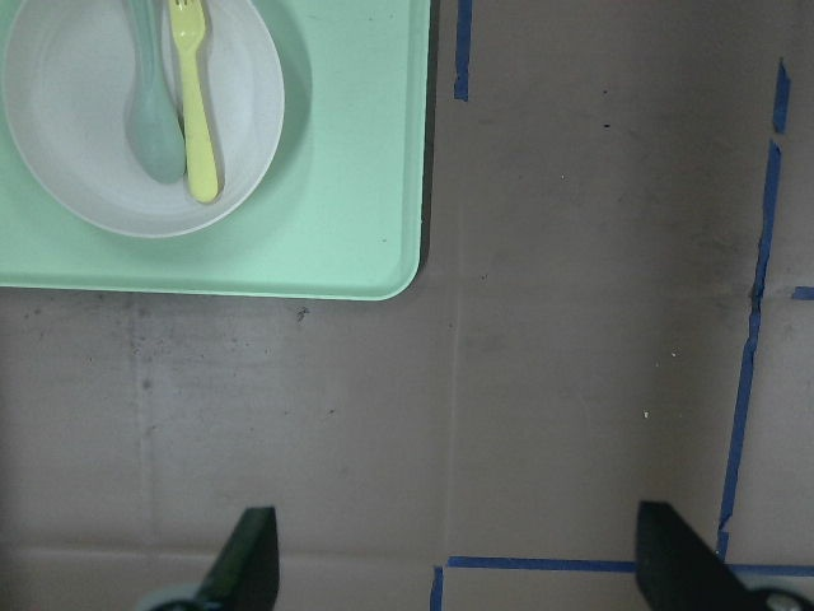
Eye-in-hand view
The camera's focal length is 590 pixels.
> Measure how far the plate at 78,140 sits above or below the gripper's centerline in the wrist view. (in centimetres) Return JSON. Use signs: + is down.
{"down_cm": -15.2}
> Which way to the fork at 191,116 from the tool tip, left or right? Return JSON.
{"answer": "left"}
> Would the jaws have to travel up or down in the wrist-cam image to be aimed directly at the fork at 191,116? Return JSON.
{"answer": "up"}
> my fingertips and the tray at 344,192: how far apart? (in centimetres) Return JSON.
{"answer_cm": 32.4}
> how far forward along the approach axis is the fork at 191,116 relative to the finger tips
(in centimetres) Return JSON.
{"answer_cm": 28.1}
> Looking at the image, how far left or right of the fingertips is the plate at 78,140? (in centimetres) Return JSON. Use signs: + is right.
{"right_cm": -26.0}
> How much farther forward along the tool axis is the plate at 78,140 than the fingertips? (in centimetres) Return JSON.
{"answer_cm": 29.0}
